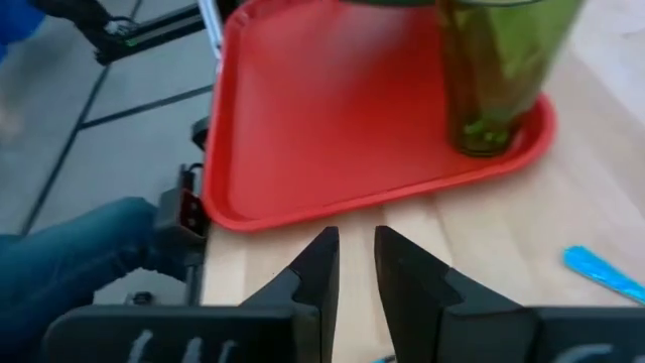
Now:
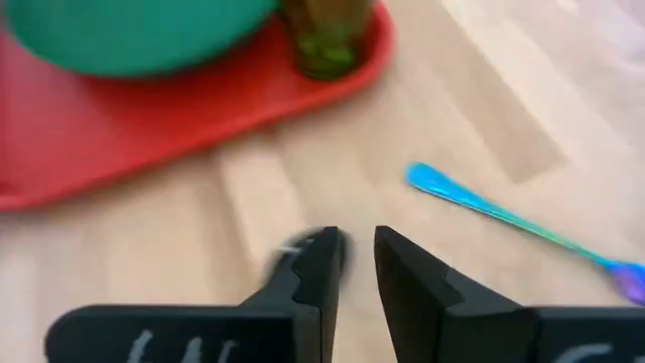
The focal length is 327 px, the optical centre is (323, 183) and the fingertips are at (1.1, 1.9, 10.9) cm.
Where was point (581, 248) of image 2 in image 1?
out of view
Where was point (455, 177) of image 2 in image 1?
[622, 268]
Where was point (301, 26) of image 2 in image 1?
[465, 112]
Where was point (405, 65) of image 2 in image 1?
[566, 153]
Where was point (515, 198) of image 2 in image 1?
out of view
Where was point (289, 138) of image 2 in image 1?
[447, 206]
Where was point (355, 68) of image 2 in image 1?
[512, 150]
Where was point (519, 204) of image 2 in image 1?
out of view
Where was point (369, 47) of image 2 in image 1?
[529, 135]
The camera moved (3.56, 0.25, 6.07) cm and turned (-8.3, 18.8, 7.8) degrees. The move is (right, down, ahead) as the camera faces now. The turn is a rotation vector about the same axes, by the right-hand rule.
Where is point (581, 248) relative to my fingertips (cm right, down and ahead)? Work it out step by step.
In image 1: out of view, so can't triangulate
Estimated depth ≈ 20.4 cm
Right of the camera ≈ 16.3 cm
Down from the camera ≈ 4.1 cm
Offset = (right, down, depth) - fingertips = (16.3, 4.1, 20.4) - (1.1, 1.9, 10.9) = (15.2, 2.2, 9.5) cm
If I closed now, would that point be between the fingertips? no
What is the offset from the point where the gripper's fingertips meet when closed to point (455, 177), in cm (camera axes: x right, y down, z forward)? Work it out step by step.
In image 1: (622, 268)
Lens distortion: small, but there's too little parallax to triangulate reliably
Estimated depth ≈ 22.8 cm
Right of the camera = (x - centre x) · depth / focal length = (455 - 323) · 22.8 / 327 = 9.2 cm
Down from the camera = (y - centre y) · depth / focal length = (177 - 183) · 22.8 / 327 = -0.4 cm
Offset = (right, down, depth) - fingertips = (9.2, -0.4, 22.8) - (1.1, 1.9, 10.9) = (8.1, -2.3, 11.9) cm
If I closed now, would that point be between the fingertips? no
